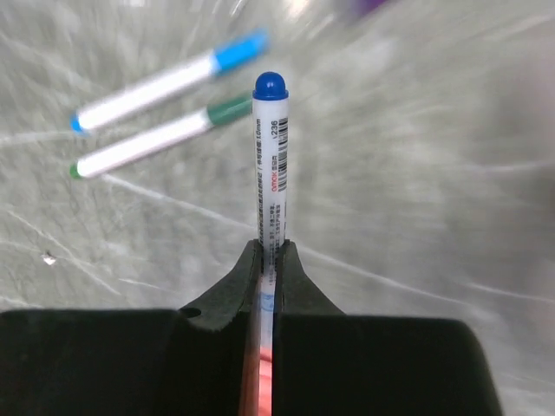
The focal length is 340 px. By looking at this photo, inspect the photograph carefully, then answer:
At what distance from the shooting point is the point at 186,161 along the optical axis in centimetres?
22.3

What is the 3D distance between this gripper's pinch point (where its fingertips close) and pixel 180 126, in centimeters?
10.4

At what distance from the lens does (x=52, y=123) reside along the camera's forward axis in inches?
8.06

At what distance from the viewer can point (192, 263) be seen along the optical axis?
10.06 inches

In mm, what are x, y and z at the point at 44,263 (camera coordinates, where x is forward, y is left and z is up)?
(244, 173, -41)

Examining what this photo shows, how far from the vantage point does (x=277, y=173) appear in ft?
0.37

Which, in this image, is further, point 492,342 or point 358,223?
point 492,342

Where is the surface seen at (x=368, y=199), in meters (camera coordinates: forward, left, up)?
(0.247, -0.061, 0.005)

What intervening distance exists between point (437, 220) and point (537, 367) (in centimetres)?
23.0

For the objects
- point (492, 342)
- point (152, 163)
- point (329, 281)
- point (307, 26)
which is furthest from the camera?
point (492, 342)

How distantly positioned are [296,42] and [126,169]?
0.437 ft

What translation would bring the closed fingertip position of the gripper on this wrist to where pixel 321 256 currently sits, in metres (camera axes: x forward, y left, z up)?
(0.115, -0.034, -0.020)

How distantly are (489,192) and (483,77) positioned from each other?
0.09 metres

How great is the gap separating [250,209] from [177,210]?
0.05m

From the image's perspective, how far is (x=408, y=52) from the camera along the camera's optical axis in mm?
207

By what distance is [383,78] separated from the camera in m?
0.21

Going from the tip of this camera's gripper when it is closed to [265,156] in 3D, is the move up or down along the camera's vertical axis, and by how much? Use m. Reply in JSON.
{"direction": "up", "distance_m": 0.034}

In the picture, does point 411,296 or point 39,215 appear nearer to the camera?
point 39,215

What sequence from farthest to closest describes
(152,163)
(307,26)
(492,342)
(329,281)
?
1. (492,342)
2. (329,281)
3. (152,163)
4. (307,26)

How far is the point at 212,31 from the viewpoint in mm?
192

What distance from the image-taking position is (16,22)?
0.597 ft

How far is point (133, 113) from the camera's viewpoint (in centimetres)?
20.4

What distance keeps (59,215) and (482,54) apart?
29.6cm

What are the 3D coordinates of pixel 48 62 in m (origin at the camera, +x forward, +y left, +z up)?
(0.191, 0.134, 0.081)

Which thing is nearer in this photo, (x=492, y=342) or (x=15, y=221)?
(x=15, y=221)

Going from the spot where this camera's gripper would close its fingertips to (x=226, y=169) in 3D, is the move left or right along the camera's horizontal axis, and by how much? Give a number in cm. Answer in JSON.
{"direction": "left", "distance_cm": 3.3}

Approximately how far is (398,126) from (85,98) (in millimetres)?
196
